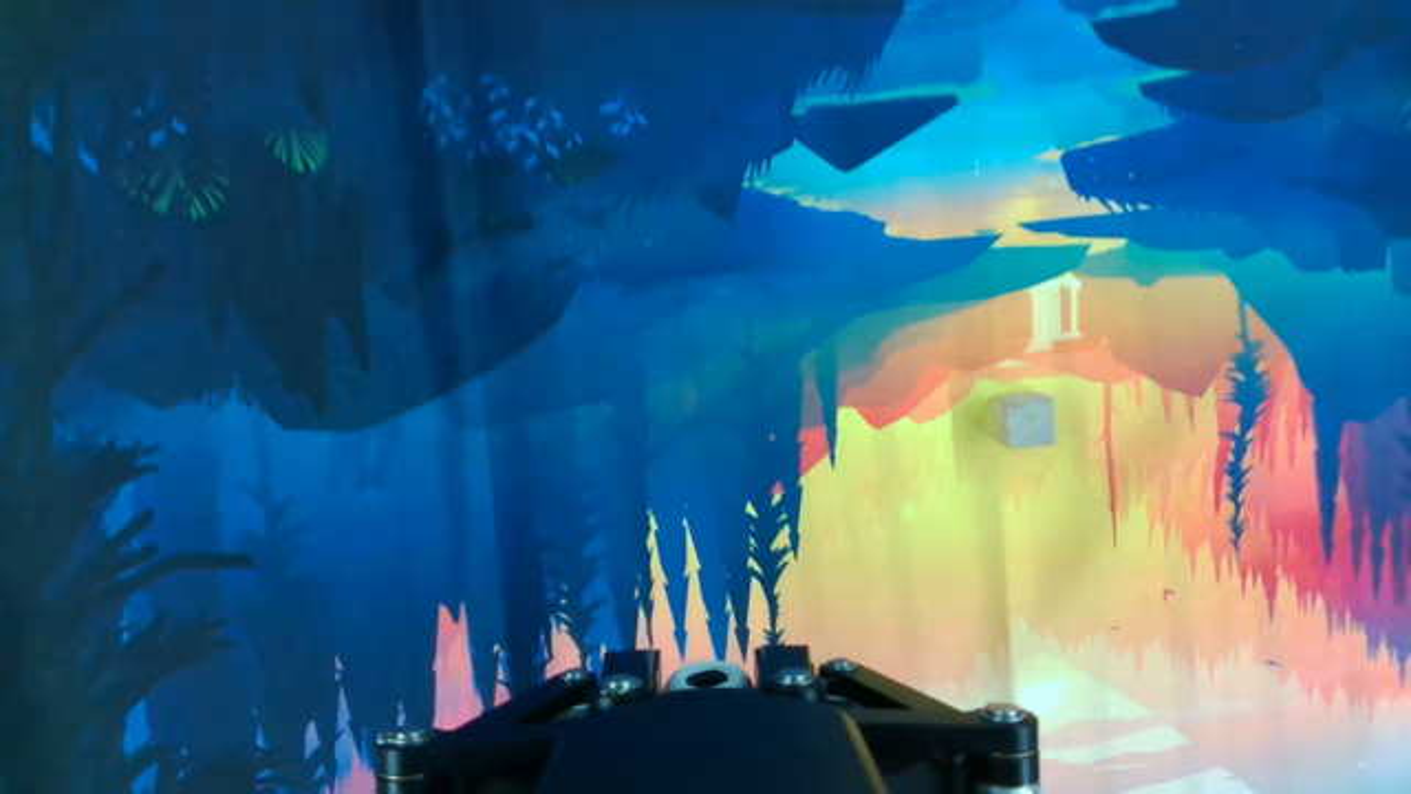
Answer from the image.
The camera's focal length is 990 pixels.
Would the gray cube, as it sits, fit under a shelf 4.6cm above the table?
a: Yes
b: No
a
